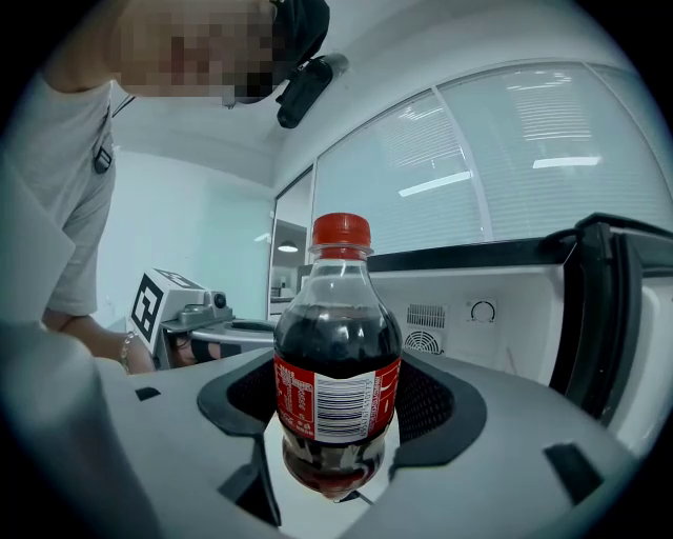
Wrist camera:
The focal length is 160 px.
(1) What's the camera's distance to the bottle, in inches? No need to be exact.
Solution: about 2 in
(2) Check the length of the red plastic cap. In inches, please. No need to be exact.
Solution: about 1 in
